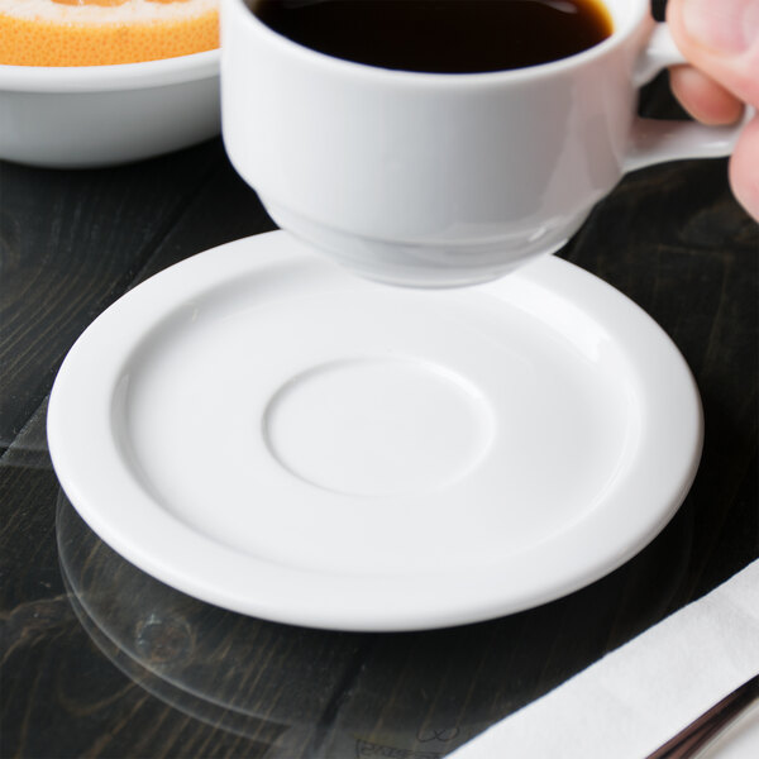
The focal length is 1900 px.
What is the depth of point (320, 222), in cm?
38.8
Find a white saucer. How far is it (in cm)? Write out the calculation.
Location: (372, 439)
Edges: (48, 429), (696, 444)
Apparent size = sqrt((696 - 48)**2 + (444 - 429)**2) = 648 px
True size ~ 15.0 cm
Depth = focal length * true size / apparent size = 1900 * 15.0 / 648 = 44.0 cm
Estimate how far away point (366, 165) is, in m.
0.375
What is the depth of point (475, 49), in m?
0.396
